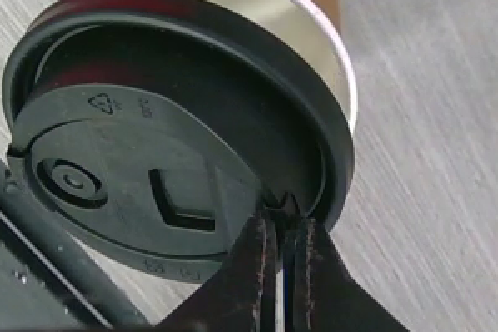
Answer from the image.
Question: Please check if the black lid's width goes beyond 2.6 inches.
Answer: yes

